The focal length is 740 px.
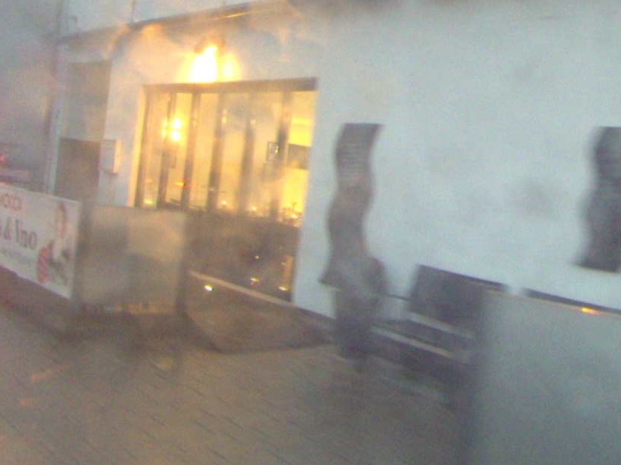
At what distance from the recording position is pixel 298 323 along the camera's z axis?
25.4 ft

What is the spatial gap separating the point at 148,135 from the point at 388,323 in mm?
5958

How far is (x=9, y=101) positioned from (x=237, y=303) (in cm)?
1275

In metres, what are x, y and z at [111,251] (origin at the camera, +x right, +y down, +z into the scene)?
(-1.65, 0.16, 6.78)

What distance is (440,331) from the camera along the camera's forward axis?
20.7ft

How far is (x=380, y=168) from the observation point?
709cm

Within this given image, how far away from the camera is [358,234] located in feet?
22.9

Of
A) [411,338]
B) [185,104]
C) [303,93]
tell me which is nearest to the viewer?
[411,338]

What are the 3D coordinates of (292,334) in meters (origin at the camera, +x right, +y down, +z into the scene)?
(-0.16, 1.00, 7.71)

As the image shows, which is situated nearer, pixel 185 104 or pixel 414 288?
pixel 414 288

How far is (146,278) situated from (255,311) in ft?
3.92

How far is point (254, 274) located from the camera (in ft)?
29.8

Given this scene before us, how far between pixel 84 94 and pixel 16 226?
6.57m

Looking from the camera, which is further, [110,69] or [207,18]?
[110,69]

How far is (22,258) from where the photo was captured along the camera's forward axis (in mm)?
7654

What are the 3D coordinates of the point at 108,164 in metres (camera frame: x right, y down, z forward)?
(-3.03, -1.01, 12.26)

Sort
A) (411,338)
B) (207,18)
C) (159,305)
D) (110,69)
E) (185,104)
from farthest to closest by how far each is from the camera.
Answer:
(110,69) → (185,104) → (207,18) → (159,305) → (411,338)

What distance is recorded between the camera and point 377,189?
7068 millimetres

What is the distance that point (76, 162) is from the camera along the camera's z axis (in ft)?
46.3

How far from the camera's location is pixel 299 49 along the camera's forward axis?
8283 mm

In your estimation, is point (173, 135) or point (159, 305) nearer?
point (159, 305)

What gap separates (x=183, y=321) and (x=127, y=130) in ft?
17.9

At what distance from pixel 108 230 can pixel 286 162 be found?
8.10 feet
